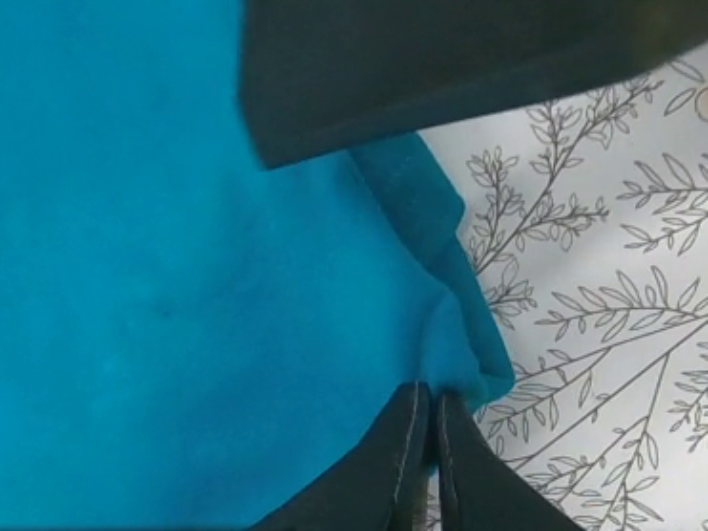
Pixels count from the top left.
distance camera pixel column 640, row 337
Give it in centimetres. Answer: About 17.4 cm.
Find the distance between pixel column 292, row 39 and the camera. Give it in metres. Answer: Close to 0.103 m.
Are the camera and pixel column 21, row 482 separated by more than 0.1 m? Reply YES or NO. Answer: YES
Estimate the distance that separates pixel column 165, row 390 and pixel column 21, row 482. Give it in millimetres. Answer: About 43 mm.
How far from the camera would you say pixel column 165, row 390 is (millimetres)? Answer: 184 mm, roughly.
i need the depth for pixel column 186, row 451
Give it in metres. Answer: Roughly 0.184 m.
